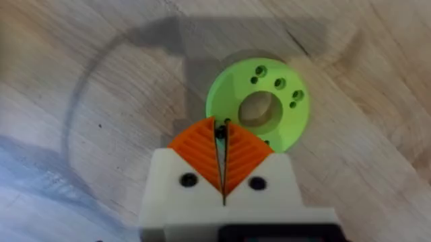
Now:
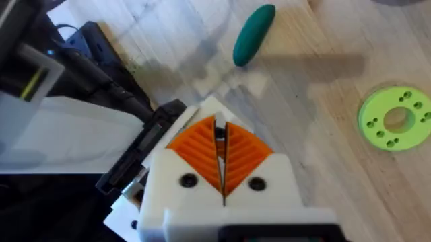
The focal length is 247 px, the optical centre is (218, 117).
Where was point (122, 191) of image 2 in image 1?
out of view
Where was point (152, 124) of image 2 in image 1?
moved
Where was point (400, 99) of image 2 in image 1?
[252, 81]
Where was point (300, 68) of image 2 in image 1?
[80, 74]
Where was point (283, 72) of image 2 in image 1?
[55, 91]
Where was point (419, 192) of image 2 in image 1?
[323, 194]
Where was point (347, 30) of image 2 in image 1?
out of view
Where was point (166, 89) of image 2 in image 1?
out of view
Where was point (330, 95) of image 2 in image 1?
[152, 104]
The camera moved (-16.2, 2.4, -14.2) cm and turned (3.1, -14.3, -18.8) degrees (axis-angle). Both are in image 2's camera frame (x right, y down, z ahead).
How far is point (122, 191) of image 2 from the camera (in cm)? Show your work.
In image 1: out of view, so can't triangulate
Depth ~ 23.7 cm
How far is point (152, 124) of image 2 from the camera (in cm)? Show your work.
In image 1: it moved, so can't triangulate
Depth ~ 20.9 cm
